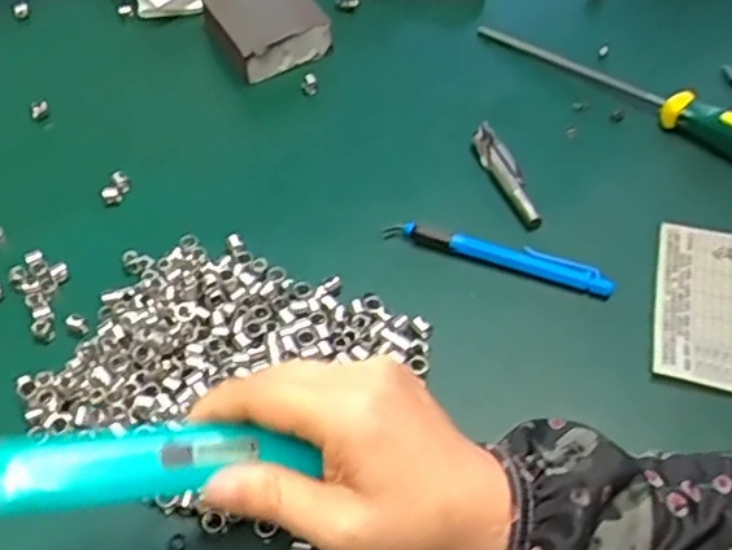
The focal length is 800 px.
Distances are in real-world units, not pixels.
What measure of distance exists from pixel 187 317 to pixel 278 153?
0.543ft

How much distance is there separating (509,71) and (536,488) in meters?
0.356

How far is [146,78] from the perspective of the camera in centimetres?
56.8

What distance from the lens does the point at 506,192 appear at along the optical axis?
1.608ft

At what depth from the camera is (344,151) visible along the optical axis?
1.758 ft

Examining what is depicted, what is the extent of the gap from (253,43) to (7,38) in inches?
7.85

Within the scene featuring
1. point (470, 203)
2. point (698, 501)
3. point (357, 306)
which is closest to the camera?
point (698, 501)

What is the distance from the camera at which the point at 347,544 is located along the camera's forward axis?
0.272 m

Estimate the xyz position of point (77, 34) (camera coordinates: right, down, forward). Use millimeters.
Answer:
(-216, -180, 592)

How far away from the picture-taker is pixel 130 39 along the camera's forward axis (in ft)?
1.941

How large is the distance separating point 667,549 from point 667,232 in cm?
22.8

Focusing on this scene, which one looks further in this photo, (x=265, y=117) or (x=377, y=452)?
(x=265, y=117)

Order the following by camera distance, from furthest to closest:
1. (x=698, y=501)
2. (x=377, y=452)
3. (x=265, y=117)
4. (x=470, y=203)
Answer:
1. (x=265, y=117)
2. (x=470, y=203)
3. (x=698, y=501)
4. (x=377, y=452)

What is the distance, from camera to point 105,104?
55.0 centimetres

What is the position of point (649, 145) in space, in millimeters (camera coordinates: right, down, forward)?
(182, -83, 532)

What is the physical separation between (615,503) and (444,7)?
17.66 inches

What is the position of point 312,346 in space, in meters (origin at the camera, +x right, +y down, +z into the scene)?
(-0.028, 0.037, 0.410)

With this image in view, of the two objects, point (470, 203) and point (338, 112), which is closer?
point (470, 203)

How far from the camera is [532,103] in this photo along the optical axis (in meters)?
0.551

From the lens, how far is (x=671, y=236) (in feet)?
1.546

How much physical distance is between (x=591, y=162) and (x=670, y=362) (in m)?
0.170

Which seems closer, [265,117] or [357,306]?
[357,306]

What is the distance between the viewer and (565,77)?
561mm
